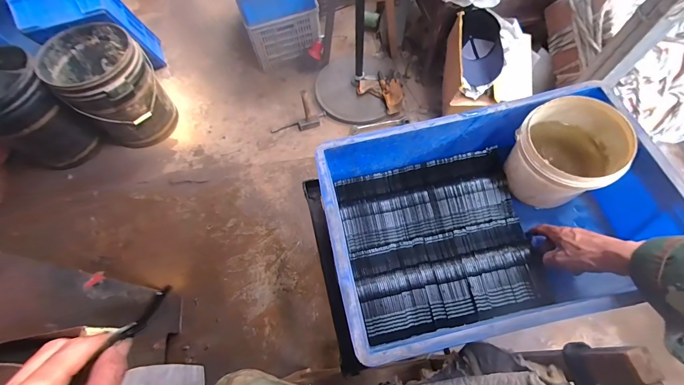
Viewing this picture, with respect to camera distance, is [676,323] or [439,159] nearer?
[676,323]

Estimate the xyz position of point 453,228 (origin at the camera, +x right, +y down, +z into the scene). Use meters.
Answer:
(0.215, 0.070, 0.600)

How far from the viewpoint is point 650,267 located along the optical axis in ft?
1.156

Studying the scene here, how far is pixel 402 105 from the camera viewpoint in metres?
1.629

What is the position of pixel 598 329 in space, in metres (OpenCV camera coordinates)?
(0.922, 0.491, 1.120)

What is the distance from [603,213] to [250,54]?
166.7 cm

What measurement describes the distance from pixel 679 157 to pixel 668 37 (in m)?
0.558

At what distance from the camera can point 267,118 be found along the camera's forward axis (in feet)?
5.107

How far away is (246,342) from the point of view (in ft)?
3.821

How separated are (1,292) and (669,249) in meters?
1.001

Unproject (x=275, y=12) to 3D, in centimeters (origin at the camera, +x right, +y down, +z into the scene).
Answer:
(-31.6, -85.1, 147.6)

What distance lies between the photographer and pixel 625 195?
0.538m

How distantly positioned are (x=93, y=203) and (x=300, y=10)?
1282 mm

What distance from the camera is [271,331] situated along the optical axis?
45.82 inches

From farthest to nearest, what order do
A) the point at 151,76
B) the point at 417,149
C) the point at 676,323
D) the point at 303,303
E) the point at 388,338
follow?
the point at 151,76 → the point at 303,303 → the point at 417,149 → the point at 388,338 → the point at 676,323

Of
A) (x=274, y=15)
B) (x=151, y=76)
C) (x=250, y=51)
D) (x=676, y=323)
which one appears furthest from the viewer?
(x=250, y=51)

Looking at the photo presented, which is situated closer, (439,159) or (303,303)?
(439,159)

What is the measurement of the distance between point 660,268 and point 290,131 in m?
1.397

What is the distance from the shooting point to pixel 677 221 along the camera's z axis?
0.467 metres

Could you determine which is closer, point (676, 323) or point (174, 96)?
point (676, 323)

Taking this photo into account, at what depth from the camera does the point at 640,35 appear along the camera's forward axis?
36.18 inches

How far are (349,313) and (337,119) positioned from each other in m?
1.253

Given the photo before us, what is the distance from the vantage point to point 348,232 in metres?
0.598
